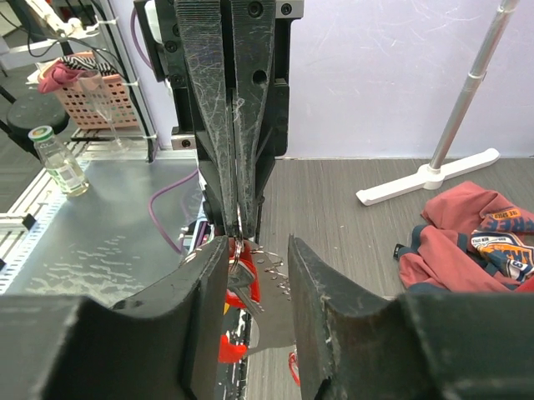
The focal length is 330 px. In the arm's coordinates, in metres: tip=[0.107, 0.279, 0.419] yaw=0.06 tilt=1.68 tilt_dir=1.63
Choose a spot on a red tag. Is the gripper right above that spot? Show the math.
Red tag: at (256, 293)
Going straight down, the gripper lands at: (261, 297)
Error right in the image ≈ -0.002 m
Error up in the image ≈ 0.001 m
Image right, in the arm's axes = (cos(yaw), sin(yaw)) = (cos(0.06), sin(0.06)) = (0.998, 0.060)
Image up, in the arm's axes = (-sin(yaw), cos(yaw)) = (-0.060, 0.998)
Move = error right × image right + error up × image up = -0.002 × (0.998, 0.060) + 0.001 × (-0.060, 0.998) = (-0.002, 0.001) m
Goal = tip + move = (0.107, 0.279) + (-0.002, 0.001) = (0.105, 0.280) m
Length of the move = √((-0.002)² + 0.001²) = 0.002 m
Lined up (within 0.02 m)? 0.002 < 0.02, so yes
